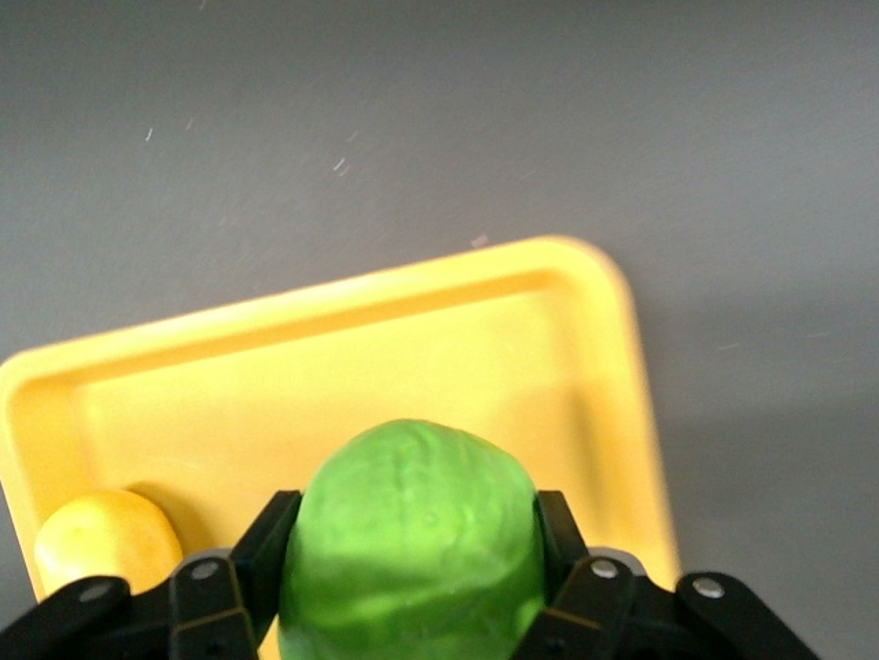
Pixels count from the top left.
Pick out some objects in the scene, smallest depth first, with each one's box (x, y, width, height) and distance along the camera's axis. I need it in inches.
1. yellow lemon: [34, 490, 149, 104]; 10.4 in
2. yellow tray: [0, 238, 678, 359]; 10.7 in

